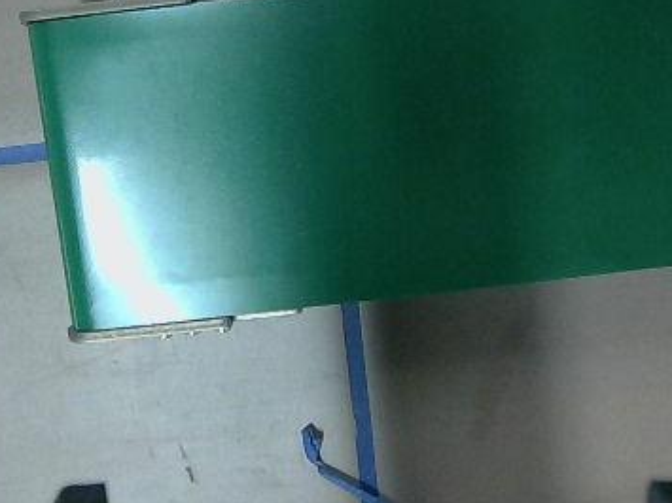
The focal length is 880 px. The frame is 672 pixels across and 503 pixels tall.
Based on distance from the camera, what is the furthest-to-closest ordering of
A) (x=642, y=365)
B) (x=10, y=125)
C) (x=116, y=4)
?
(x=642, y=365) > (x=10, y=125) > (x=116, y=4)

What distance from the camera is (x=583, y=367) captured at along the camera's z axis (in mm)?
505

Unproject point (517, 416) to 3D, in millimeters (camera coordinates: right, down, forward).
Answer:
(103, 94, 511)

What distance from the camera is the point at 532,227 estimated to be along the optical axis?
416 millimetres

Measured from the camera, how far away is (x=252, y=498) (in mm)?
519

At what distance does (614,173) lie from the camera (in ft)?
1.35

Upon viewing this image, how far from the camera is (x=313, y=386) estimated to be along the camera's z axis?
19.92 inches

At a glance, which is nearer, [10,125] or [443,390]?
[10,125]

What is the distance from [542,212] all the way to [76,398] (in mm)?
280

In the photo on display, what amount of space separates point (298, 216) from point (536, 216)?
0.11m

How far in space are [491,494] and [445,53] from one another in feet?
0.86

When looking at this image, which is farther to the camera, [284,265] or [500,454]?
[500,454]

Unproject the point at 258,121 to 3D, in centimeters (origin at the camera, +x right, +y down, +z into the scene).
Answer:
(-3.6, -6.0, 40.4)

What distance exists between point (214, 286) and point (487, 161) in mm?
142

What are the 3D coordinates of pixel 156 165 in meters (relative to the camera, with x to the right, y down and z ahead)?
(-0.084, -0.040, 0.408)

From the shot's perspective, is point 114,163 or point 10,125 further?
point 10,125

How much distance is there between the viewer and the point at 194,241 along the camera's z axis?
0.41m

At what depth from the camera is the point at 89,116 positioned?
0.40 metres

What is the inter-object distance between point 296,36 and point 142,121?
3.22 inches

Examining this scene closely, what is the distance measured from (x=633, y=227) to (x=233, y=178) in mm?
189

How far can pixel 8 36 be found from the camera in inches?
18.27

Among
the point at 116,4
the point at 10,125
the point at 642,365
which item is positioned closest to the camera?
the point at 116,4

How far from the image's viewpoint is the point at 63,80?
39.9 cm
